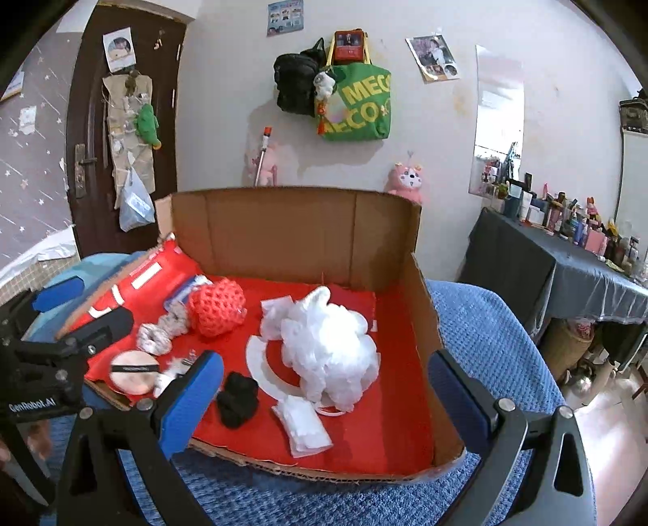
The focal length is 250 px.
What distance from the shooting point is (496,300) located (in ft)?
1.126

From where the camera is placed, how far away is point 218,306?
0.230 metres

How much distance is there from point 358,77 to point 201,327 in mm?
1101

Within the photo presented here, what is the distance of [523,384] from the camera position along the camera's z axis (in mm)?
190

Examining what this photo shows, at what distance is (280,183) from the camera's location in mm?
1251

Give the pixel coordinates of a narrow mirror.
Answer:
(498, 121)

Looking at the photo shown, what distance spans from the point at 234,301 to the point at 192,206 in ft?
0.596

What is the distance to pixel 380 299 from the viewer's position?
33.1 centimetres

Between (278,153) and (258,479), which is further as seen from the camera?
(278,153)

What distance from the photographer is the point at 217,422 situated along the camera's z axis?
163 millimetres

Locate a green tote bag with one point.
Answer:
(359, 105)

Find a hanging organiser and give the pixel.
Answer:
(130,134)

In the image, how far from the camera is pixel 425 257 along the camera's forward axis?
4.227 ft

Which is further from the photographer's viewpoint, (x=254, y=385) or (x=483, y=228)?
(x=483, y=228)

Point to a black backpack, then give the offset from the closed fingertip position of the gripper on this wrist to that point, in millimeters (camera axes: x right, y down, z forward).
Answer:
[294,83], offset (-133, -891, 689)

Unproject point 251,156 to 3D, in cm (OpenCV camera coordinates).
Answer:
(-40.4, -68.4, 120.4)

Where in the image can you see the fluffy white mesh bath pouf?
(330, 352)

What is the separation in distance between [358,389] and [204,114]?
63.35 inches

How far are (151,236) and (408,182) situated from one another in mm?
1473

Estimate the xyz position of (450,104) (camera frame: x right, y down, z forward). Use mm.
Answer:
(612, -859, 869)

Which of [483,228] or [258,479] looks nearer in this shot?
[258,479]

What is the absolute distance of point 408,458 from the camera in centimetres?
13.9
